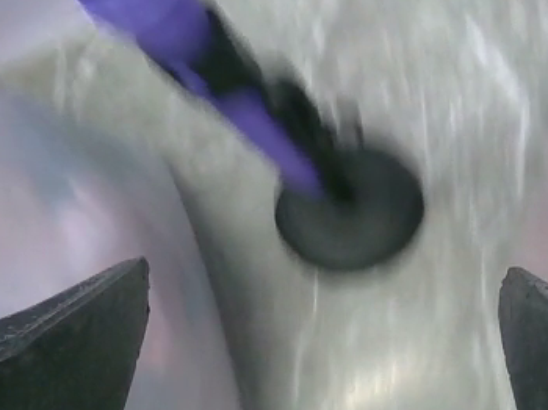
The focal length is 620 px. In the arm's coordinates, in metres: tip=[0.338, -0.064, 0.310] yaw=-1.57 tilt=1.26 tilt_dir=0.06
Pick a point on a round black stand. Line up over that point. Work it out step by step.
Round black stand: at (340, 237)
Spot straight below the gripper: (421, 382)
Error right in the image ≈ -0.055 m
Error up in the image ≈ 0.102 m
Image right, in the arm's axes = (cos(yaw), sin(yaw)) = (cos(-1.57), sin(-1.57)) = (0.001, -1.000)
Image up, in the arm's axes = (-sin(yaw), cos(yaw)) = (1.000, 0.001)
Move = error right · image right + error up · image up = -0.055 · (0.001, -1.000) + 0.102 · (1.000, 0.001) = (0.102, 0.055) m
New position = tip + move = (0.338, -0.064) + (0.102, 0.055) = (0.440, -0.009) m
Length of the move = √(0.102² + 0.055²) = 0.116 m
Lined up before moving (within 0.02 m)? 0.116 ≥ 0.02, so no
